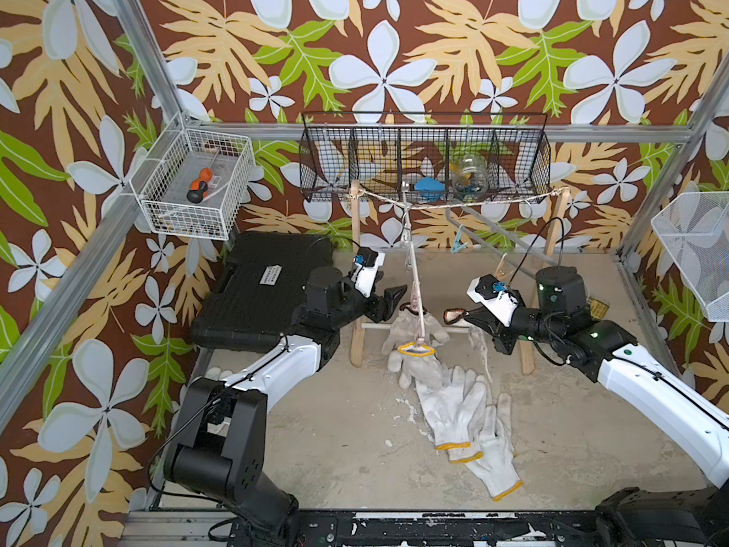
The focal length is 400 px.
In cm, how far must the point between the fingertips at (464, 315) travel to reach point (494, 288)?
13.7
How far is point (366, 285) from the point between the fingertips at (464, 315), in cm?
19.6
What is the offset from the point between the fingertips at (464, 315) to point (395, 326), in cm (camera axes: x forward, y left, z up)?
14.3, 13.7, -3.4
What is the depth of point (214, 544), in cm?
74.1
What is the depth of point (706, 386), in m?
0.93
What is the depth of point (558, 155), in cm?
102.5
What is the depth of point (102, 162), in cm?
71.0
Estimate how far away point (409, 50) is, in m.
0.83
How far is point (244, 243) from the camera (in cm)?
118.1
